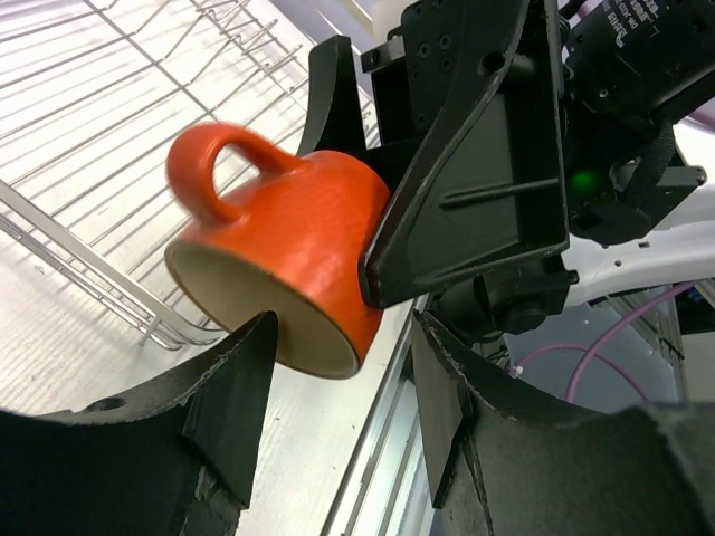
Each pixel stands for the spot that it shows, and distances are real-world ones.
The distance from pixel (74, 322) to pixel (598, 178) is 34.0cm.
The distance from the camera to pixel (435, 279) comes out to 13.0cm.
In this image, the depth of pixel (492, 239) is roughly 15.0cm.
